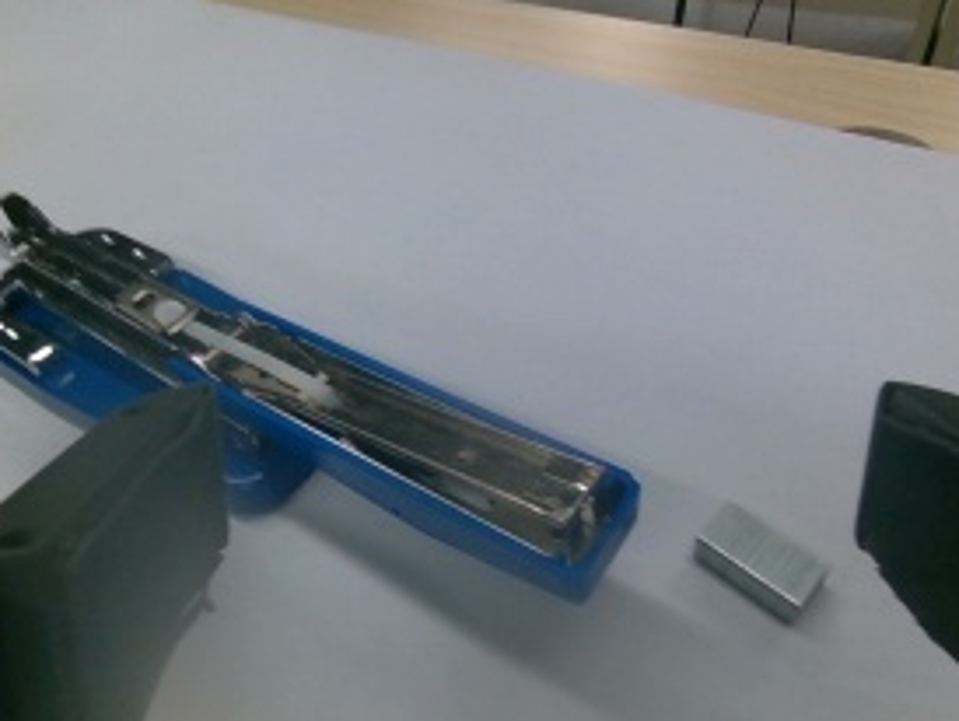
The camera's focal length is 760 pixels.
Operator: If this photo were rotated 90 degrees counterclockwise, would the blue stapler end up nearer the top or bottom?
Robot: bottom
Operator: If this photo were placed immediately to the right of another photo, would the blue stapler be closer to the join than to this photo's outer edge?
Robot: yes
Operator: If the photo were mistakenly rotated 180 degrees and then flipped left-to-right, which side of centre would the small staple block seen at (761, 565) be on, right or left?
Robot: right
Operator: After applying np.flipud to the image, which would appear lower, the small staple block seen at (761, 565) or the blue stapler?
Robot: the blue stapler
